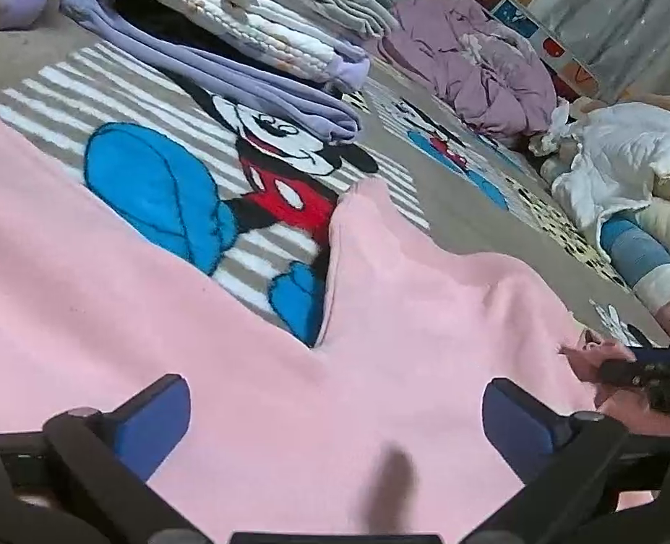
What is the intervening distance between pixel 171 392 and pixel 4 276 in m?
0.06

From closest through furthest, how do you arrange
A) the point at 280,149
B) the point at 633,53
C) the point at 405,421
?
the point at 405,421, the point at 280,149, the point at 633,53

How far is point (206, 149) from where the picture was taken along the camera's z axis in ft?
1.01

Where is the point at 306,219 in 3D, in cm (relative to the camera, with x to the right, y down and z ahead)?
(-1.7, -3.0, 31.1)

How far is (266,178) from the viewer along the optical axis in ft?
1.05

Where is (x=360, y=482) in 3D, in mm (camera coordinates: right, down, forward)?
(8, 71, 172)

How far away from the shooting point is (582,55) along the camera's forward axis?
167.3cm

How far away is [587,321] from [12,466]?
570mm

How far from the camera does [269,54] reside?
41.7 centimetres

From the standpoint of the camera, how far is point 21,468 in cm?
7.9

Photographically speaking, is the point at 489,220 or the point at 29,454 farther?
the point at 489,220

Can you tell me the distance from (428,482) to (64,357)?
0.442 feet

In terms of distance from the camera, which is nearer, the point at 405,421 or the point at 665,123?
the point at 405,421

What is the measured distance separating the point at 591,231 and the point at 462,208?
59.8cm

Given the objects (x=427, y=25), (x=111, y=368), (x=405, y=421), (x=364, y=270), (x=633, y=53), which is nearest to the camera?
(x=111, y=368)

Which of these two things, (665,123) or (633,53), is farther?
(633,53)

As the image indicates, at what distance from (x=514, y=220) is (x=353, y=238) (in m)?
0.49

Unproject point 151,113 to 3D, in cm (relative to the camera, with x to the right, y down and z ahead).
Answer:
(-10.9, -9.4, 29.8)

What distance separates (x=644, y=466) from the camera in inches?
3.18

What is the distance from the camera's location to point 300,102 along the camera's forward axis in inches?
17.42

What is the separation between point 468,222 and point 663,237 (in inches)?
25.48

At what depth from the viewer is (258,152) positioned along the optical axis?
350 millimetres

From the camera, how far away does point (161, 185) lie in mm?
246
